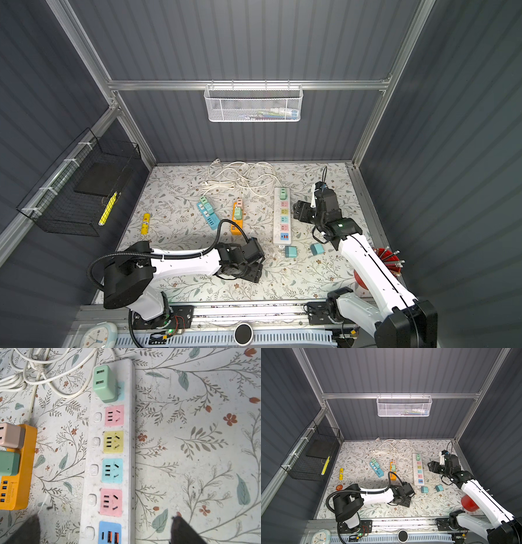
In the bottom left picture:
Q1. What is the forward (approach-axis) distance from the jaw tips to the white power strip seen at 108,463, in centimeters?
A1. Something like 16 centimeters.

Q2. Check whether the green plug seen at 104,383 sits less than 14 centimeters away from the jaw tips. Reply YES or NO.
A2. NO.

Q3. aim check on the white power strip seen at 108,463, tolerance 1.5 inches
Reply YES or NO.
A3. NO.

